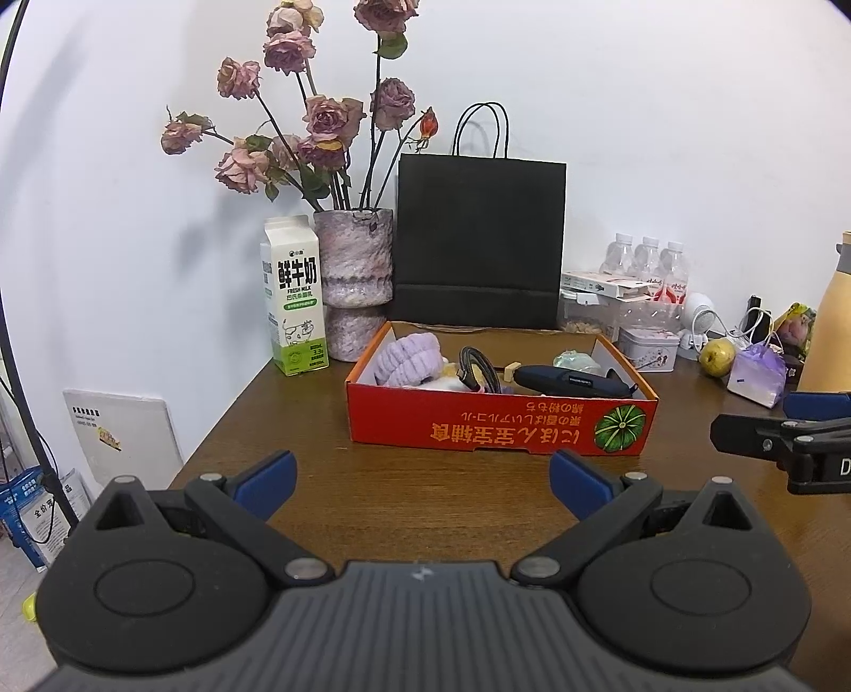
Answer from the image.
> Width of the milk carton please.
Around 8 cm.
> How far off is the dark zip case from whoever took this picture?
Around 42 cm.
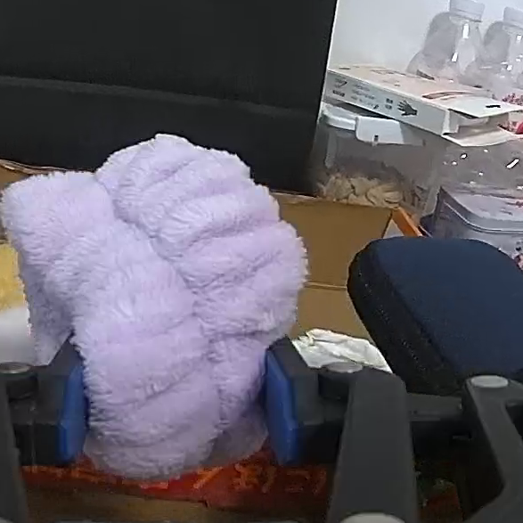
> Width of the fluffy lilac towel please.
Around 7 cm.
> How far off is the fluffy lilac towel from whoever took this picture?
Around 13 cm.
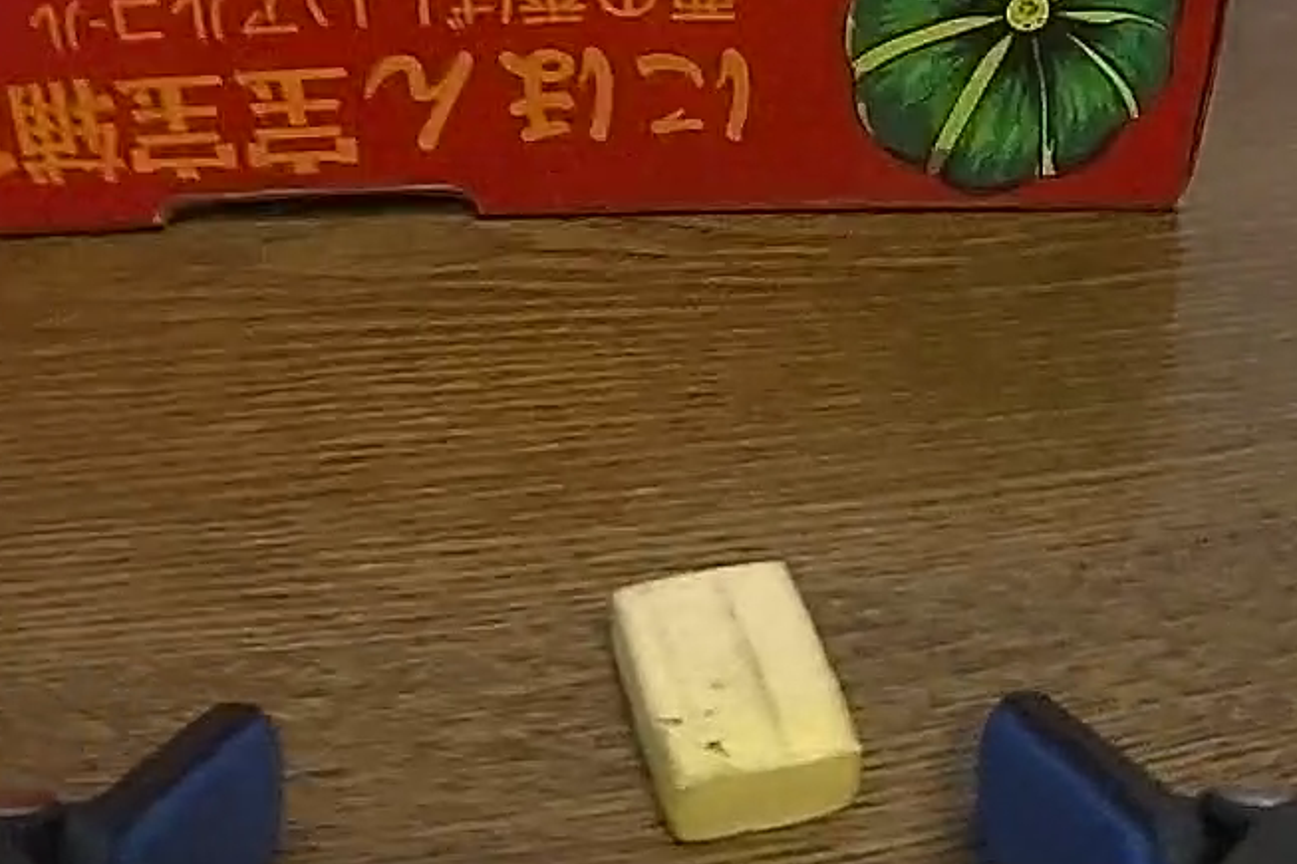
> How far off is the yellow block from whoever took this picture?
Around 16 cm.
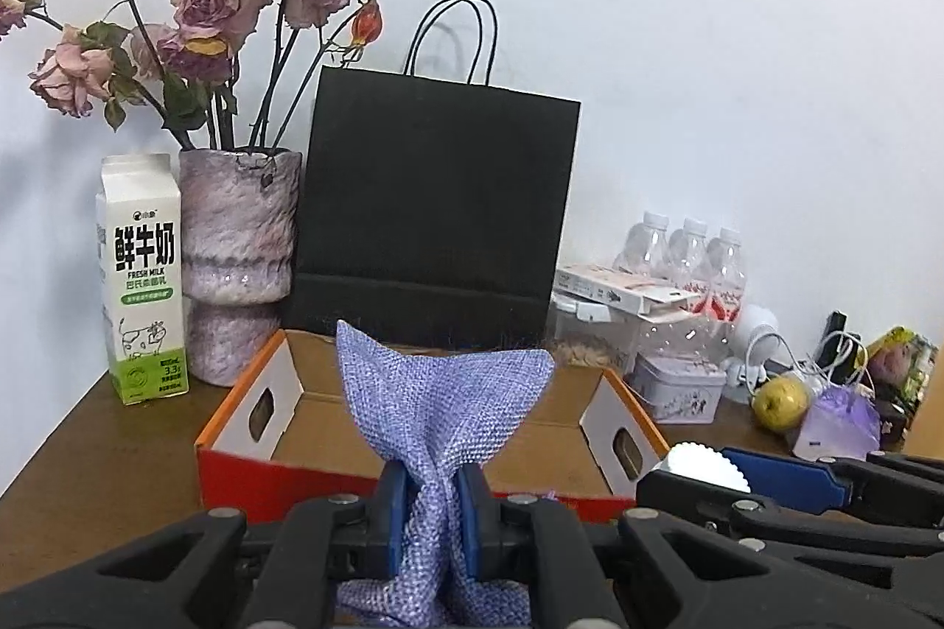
> How far off is the black paper bag from whoever took this picture?
Around 51 cm.
